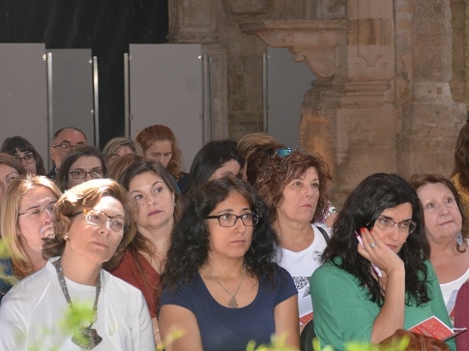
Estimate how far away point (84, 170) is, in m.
6.586
